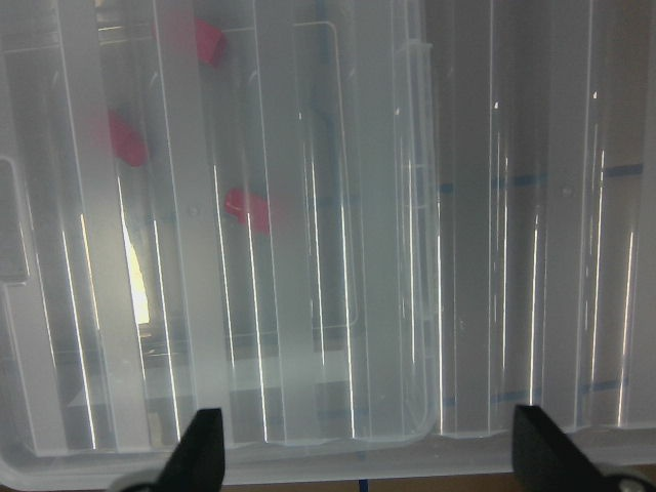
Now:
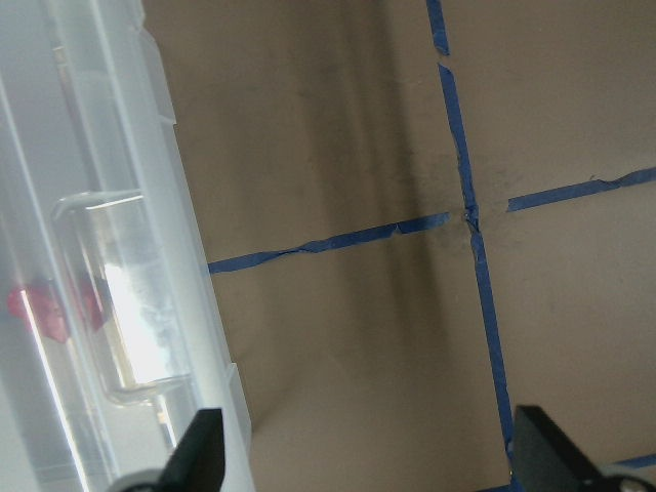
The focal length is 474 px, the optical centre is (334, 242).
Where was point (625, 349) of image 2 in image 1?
out of view
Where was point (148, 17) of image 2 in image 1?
out of view
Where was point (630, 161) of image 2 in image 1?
out of view
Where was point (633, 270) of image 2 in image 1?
out of view
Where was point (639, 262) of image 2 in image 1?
out of view
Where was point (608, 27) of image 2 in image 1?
out of view
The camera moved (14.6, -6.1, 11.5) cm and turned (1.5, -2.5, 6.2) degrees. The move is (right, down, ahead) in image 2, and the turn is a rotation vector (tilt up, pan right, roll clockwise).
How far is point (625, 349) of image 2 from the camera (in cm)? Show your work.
In image 1: out of view, so can't triangulate
Estimated depth ≈ 38.5 cm
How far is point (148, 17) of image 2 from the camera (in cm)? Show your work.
In image 1: out of view, so can't triangulate
Estimated depth ≈ 34.6 cm
